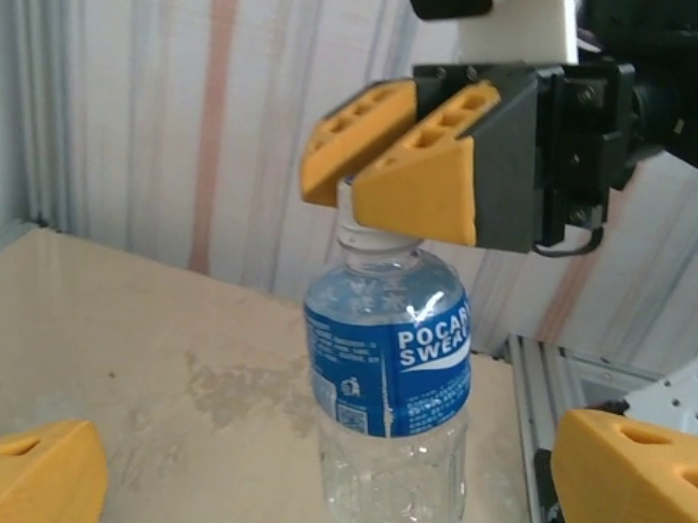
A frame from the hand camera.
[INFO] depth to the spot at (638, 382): 78.5 centimetres
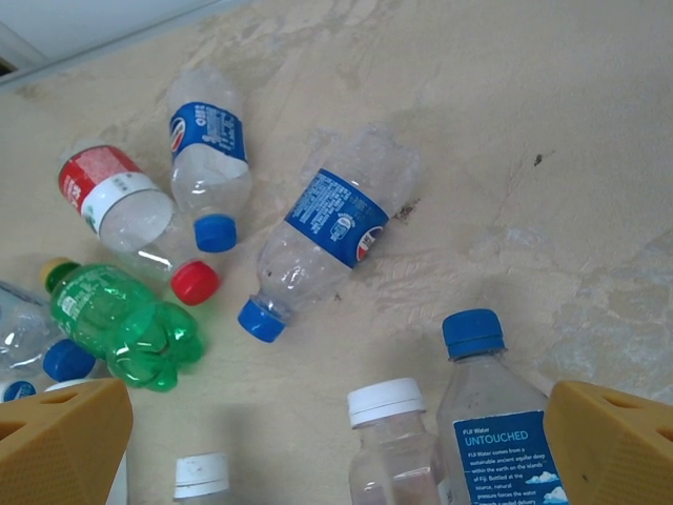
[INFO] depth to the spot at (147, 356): 27.2 centimetres
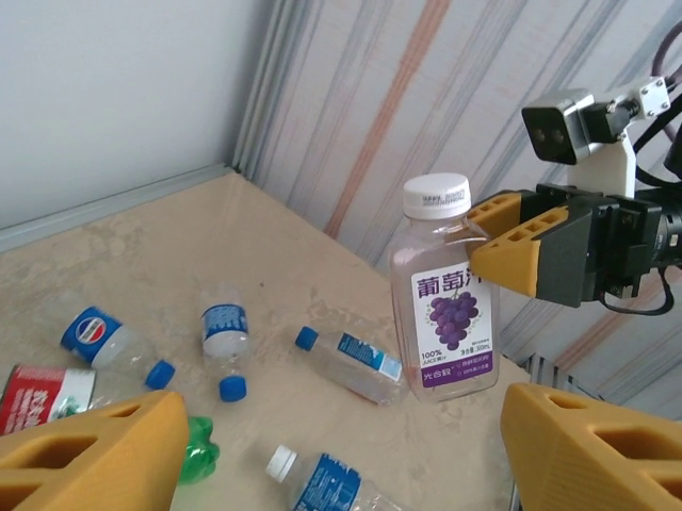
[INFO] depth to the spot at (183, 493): 39.9 centimetres
